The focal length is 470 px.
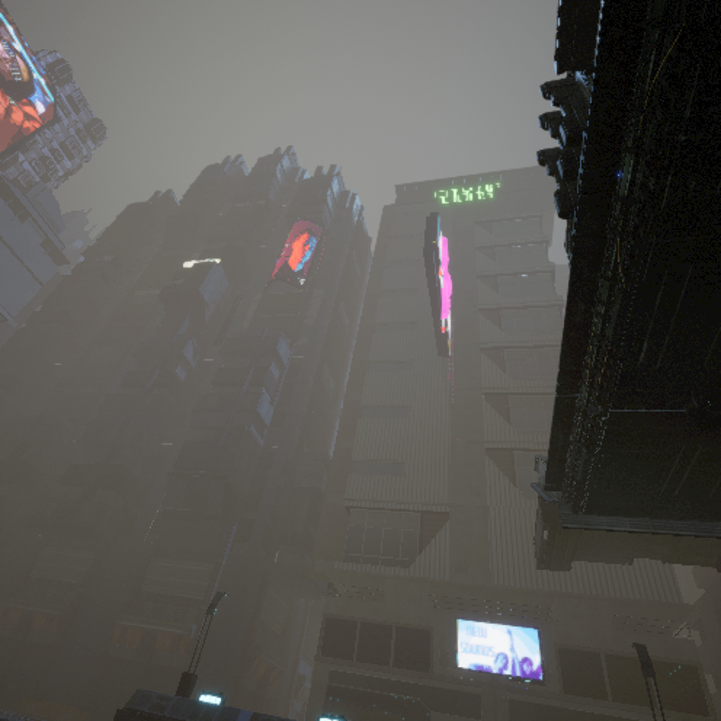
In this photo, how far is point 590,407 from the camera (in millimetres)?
12113

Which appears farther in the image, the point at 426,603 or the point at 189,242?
the point at 189,242

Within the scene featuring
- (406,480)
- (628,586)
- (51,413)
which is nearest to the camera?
(628,586)

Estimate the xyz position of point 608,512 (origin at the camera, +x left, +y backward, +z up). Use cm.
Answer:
(-792, -1556, -480)

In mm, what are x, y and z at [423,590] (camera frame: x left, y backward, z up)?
(-4585, -35649, -16776)

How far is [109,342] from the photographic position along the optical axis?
6332 cm

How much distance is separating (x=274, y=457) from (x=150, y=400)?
1536 centimetres

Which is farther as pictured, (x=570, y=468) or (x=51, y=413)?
(x=51, y=413)

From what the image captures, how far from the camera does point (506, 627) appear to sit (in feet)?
108

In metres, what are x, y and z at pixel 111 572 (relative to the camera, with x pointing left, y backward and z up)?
(21.90, -41.49, -18.38)

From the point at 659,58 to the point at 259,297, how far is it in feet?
200

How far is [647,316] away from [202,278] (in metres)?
57.0

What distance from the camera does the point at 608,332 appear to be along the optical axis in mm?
10054

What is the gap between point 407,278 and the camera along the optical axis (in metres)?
59.9

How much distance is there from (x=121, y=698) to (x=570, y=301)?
4073 centimetres

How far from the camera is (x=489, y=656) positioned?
32168mm

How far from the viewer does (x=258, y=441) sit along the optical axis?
4603 centimetres

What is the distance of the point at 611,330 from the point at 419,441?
35.0m

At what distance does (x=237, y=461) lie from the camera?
42415 millimetres

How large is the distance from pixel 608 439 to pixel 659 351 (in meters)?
3.48

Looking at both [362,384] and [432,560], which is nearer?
[432,560]

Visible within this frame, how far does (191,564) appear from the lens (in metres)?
40.1

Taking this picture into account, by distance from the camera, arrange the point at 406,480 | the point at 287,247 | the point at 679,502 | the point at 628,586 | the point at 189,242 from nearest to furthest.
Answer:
1. the point at 679,502
2. the point at 628,586
3. the point at 406,480
4. the point at 287,247
5. the point at 189,242
